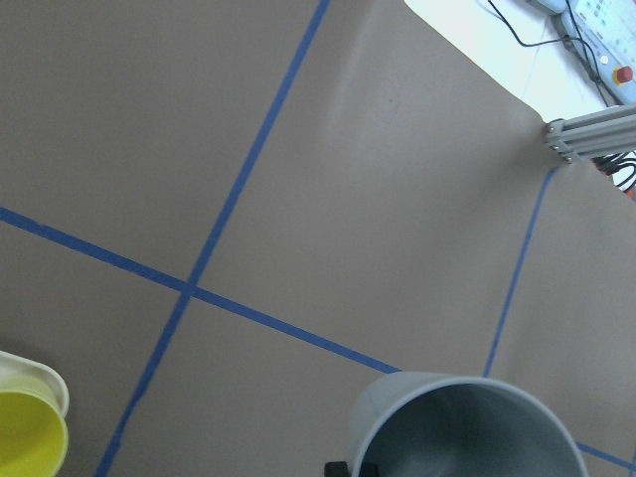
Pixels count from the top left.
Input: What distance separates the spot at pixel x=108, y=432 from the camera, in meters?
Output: 0.393 m
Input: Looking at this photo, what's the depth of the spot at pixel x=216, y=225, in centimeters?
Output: 43.8 cm
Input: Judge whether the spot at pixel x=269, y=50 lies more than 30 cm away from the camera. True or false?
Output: true
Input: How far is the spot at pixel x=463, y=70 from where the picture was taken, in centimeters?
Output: 58.4 cm
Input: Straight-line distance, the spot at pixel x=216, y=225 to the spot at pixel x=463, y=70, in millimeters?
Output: 375 mm
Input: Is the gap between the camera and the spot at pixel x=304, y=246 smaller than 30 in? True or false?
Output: true
